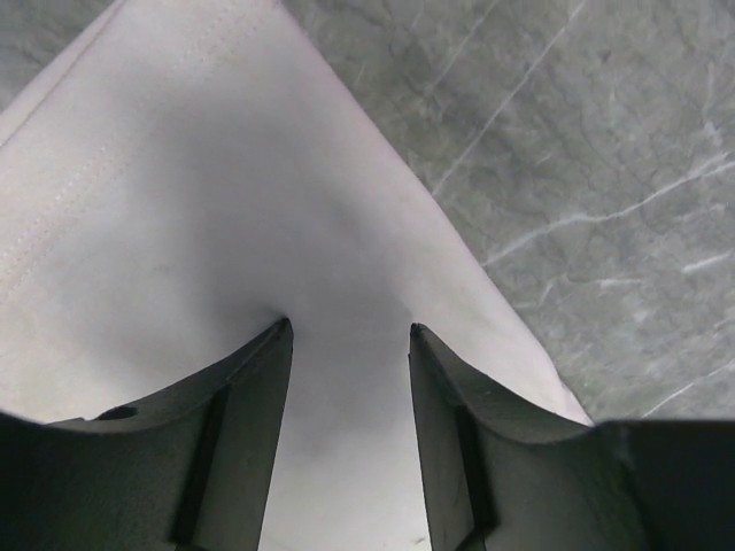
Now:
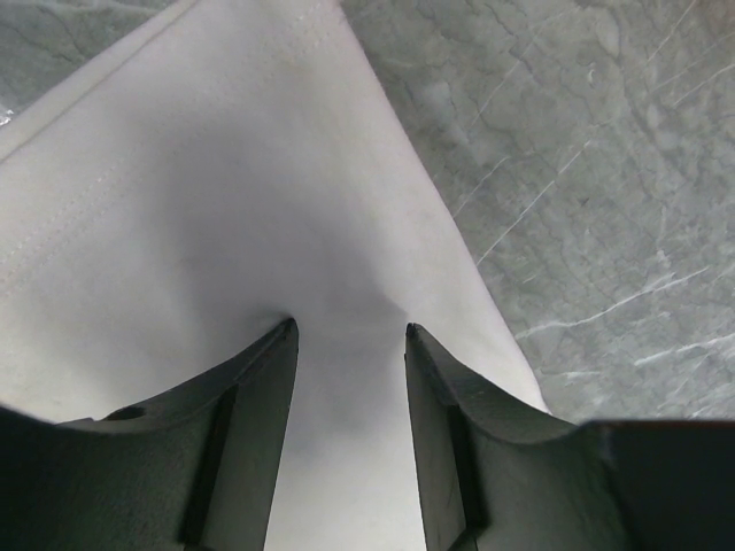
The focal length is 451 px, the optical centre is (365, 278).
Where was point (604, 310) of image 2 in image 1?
[641, 201]
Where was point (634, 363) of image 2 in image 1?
[682, 269]
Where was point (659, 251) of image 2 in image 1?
[707, 124]
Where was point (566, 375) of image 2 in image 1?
[599, 284]
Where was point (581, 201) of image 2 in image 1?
[602, 56]
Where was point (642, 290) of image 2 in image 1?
[687, 176]
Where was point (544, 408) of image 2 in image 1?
[576, 323]
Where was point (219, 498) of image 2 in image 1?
on the gripper
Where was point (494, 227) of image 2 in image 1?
[494, 91]
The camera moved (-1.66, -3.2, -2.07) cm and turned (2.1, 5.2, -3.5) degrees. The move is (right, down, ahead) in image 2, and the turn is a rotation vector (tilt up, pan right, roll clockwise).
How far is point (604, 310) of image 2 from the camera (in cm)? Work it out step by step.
Match in image 1: (641, 201)
Lens distortion: small
Without the rotation = (641, 201) rotated by (-2.1, -5.2, 3.5) degrees = (590, 236)
Parallax in y = 236 − 310 = -74 px
Pixels from centre = 236 − 278 = -42 px
Depth = (focal length × move down − pixels from centre × move ahead) / parallax = (451 × (-3.2) − (-42) × (-2.07)) / (-74) = (-1443.2 − 86.94) / (-74) = -1530.14 / (-74) = 20.7 cm
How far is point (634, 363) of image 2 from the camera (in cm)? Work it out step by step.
Match in image 1: (682, 269)
Lens distortion: small
Without the rotation = (682, 269) rotated by (-2.1, -5.2, 3.5) degrees = (624, 303)
Parallax in y = 303 − 363 = -60 px
Pixels from centre = 303 − 278 = 25 px
Depth = (focal length × move down − pixels from centre × move ahead) / parallax = (451 × (-3.2) − 25 × (-2.07)) / (-60) = (-1443.2 − (-51.75)) / (-60) = -1391.45 / (-60) = 23.2 cm
